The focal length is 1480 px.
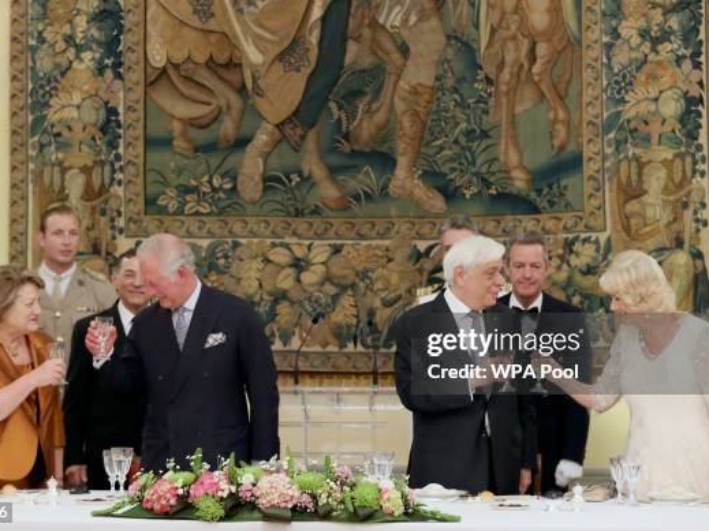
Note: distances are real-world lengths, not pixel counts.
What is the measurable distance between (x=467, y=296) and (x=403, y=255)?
11.1 feet

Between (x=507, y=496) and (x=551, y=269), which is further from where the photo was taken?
(x=551, y=269)

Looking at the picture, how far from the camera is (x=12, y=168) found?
9232 millimetres

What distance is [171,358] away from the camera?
605cm

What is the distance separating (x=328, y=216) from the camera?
941 centimetres

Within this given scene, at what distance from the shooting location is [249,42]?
9375 millimetres

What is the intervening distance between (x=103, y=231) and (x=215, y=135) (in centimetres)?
94

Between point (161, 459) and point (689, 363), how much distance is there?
212 cm

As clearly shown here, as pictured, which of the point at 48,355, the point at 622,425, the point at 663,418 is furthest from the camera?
the point at 622,425

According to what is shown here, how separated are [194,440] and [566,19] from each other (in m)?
4.45

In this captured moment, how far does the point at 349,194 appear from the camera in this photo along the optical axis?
30.9 feet

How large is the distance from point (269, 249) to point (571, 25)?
2352mm

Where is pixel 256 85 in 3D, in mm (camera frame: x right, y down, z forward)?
(-626, -1148, 9415)

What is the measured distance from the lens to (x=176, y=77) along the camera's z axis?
30.9ft

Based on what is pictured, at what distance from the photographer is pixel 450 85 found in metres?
9.37

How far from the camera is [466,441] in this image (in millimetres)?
5854

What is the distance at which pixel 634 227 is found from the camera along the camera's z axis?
29.8ft

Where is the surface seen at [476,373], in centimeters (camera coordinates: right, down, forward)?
(47, 42, 575)

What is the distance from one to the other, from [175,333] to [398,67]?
379 centimetres

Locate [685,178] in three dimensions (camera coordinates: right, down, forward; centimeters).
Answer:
(201, -53, 903)

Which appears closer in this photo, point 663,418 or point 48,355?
point 663,418

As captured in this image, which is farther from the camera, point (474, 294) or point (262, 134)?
point (262, 134)

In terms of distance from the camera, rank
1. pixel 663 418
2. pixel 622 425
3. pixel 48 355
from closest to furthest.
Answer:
pixel 663 418 → pixel 48 355 → pixel 622 425
